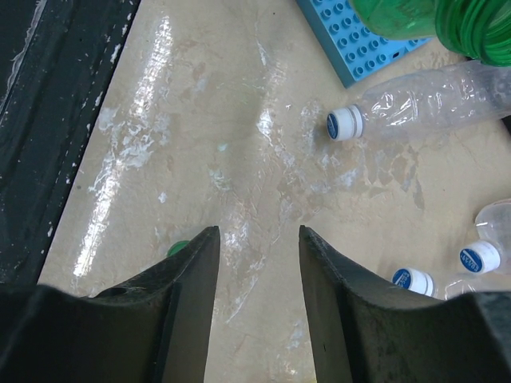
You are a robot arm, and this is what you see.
Q: How far apart sideways are the gripper tips and the translucent green bottle at column 473, row 28, and in what direction?
A: 5.7 centimeters right
Q: Camera distance of the translucent green bottle at column 473, row 28?
A: 8.2 centimeters
